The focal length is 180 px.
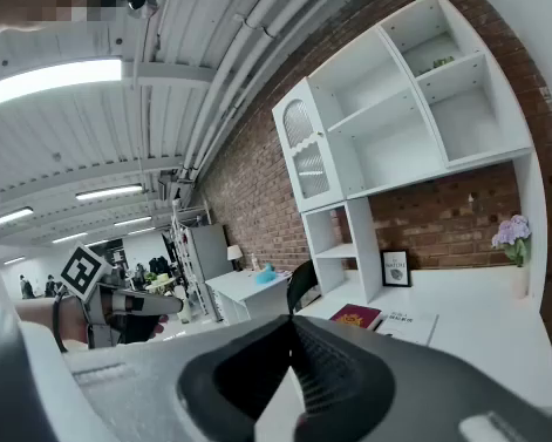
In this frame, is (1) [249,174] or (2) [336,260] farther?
(1) [249,174]

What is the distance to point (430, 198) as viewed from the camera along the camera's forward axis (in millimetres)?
681

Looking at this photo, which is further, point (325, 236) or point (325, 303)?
point (325, 236)

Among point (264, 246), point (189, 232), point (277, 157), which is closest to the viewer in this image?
point (277, 157)

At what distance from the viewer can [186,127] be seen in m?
2.40

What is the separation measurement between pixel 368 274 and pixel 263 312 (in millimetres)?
966

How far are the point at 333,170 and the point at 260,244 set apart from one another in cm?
142.9

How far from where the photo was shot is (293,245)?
5.146 ft

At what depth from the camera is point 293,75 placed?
1.21 m

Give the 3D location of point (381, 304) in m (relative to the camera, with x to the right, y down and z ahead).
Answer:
(0.478, 0.377, 0.681)

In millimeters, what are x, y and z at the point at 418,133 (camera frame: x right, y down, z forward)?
(635, -410, 622)

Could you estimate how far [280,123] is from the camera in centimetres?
96.8

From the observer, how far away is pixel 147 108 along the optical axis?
5.766ft

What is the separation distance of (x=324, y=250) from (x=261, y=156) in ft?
3.82

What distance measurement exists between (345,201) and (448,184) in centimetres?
51.0

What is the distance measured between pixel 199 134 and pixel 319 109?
1778 mm

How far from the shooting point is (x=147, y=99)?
1617mm

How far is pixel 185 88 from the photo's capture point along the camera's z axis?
169.4 cm

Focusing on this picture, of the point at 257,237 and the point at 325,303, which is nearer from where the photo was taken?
the point at 325,303

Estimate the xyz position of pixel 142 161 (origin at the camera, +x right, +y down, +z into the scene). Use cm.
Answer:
(-234.8, -106.6, 270.0)

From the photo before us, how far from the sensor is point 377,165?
813mm

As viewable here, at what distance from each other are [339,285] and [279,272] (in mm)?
825

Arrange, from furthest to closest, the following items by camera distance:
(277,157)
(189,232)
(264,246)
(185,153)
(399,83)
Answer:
1. (185,153)
2. (189,232)
3. (264,246)
4. (277,157)
5. (399,83)
